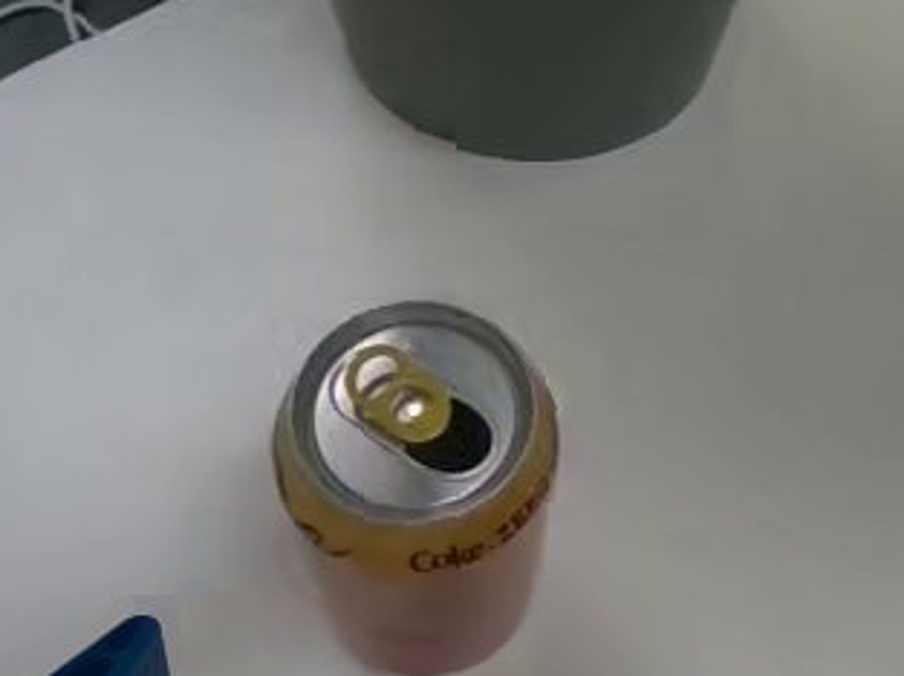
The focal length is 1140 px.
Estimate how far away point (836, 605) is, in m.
0.364
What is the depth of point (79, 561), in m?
0.348
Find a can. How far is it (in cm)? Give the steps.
Position in the image: (420, 475)
Edges: (278, 489), (550, 489)
Size in the image = 550 - 278 = 272 px
True size ≈ 6.0 cm
Depth = focal length * true size / size in the image = 1140 * 6.0 / 272 = 25.1 cm
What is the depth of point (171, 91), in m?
0.442
